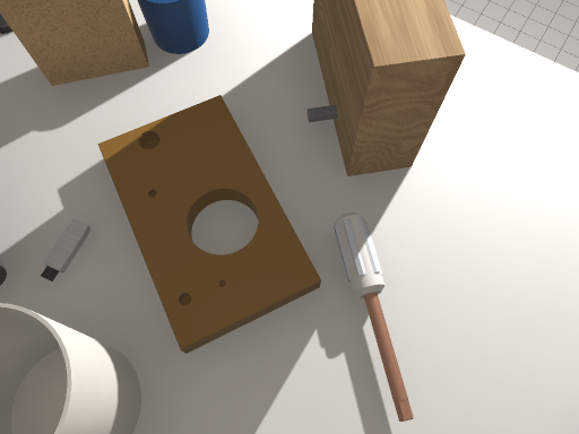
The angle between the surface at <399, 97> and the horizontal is 90°.
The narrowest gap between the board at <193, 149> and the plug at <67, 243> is 2.4 cm.
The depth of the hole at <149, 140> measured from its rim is 1.0 cm.
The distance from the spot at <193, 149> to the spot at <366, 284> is 13.5 cm.
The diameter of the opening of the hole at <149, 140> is 1.4 cm.
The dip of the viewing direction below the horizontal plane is 67°.
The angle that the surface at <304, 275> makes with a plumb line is 90°.
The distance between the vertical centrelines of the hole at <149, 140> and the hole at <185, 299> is 10.7 cm.
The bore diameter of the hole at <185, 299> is 0.7 cm.
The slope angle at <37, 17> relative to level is 90°.
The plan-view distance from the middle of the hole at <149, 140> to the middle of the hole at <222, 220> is 7.5 cm.
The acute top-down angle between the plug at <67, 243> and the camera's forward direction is 24°.
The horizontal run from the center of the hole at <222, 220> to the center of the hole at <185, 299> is 5.0 cm.
